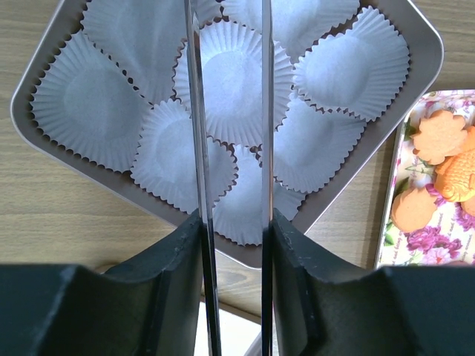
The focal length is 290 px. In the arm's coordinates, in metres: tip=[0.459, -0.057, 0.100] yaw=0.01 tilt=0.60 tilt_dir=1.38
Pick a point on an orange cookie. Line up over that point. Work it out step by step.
Orange cookie: at (413, 209)
Where the gripper would land: (227, 184)
Gap right in the picture ≈ 0.161 m
Gap up in the picture ≈ -0.037 m
Picture right, in the arm's axes = (cos(yaw), sin(yaw)) = (cos(0.01), sin(0.01)) = (1.000, 0.010)
Picture up, in the arm's axes = (-sin(yaw), cos(yaw)) = (-0.010, 1.000)
Move = gap right × picture right + gap up × picture up = 0.161 × (1.000, 0.010) + (-0.037) × (-0.010, 1.000) = (0.161, -0.035) m
Target = tip + move = (0.459, -0.057) + (0.161, -0.035) = (0.620, -0.092) m
Distance to move = √(0.161² + (-0.035)²) = 0.165 m
Lined up before the move (within 0.02 m)? 0.165 ≥ 0.02, so no
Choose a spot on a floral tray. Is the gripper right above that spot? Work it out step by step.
Floral tray: at (446, 241)
Where the gripper would land: (227, 184)
Gap right in the picture ≈ 0.217 m
Gap up in the picture ≈ -0.080 m
Picture right, in the arm's axes = (cos(yaw), sin(yaw)) = (cos(0.01), sin(0.01)) = (1.000, 0.010)
Picture up, in the arm's axes = (-sin(yaw), cos(yaw)) = (-0.010, 1.000)
Move = gap right × picture right + gap up × picture up = 0.217 × (1.000, 0.010) + (-0.080) × (-0.010, 1.000) = (0.218, -0.078) m
Target = tip + move = (0.459, -0.057) + (0.218, -0.078) = (0.677, -0.135) m
Distance to move = √(0.218² + (-0.078)²) = 0.232 m
Lined up (within 0.02 m)? 0.232 ≥ 0.02, so no
